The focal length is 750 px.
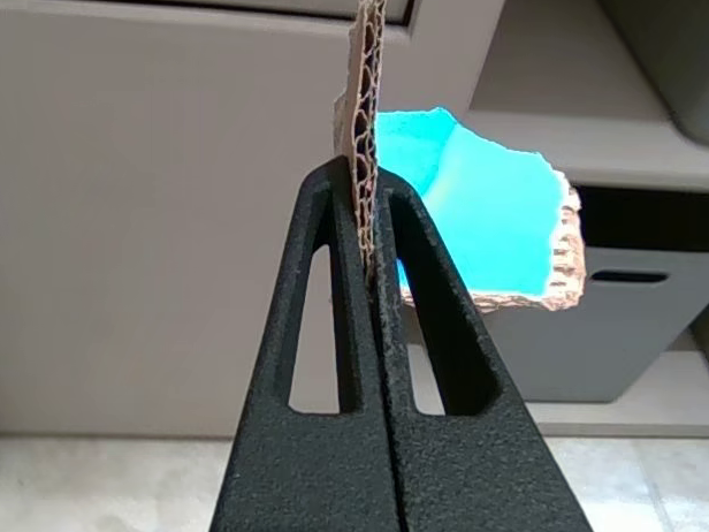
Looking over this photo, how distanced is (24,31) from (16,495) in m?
0.568

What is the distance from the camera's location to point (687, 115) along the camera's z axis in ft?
2.143

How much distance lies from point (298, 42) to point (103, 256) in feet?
0.862

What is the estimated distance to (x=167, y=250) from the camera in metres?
0.622

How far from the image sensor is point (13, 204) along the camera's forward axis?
56.3cm

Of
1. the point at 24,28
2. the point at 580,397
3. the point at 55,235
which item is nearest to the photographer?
the point at 24,28

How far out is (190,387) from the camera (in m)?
0.790

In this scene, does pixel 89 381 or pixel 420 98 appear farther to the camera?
pixel 89 381

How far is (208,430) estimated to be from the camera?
0.864 meters

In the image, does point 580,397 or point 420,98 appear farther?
point 580,397

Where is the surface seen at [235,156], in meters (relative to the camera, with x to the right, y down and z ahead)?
(-0.089, -0.082, 0.550)

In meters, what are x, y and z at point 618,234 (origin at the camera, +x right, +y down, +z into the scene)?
(0.313, -0.040, 0.932)

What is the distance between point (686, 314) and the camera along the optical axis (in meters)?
0.816

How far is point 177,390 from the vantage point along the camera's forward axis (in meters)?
0.793

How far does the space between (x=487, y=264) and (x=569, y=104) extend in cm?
56.4

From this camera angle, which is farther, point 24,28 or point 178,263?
point 178,263

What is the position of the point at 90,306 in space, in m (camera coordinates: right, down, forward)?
(-0.241, 0.036, 0.671)

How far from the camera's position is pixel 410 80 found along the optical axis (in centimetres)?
51.3

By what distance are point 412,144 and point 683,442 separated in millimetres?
974

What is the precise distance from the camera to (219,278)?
656mm

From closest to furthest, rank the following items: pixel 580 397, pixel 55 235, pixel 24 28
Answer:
pixel 24 28 < pixel 55 235 < pixel 580 397

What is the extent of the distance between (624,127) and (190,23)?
393mm

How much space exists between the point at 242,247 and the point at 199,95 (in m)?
0.160
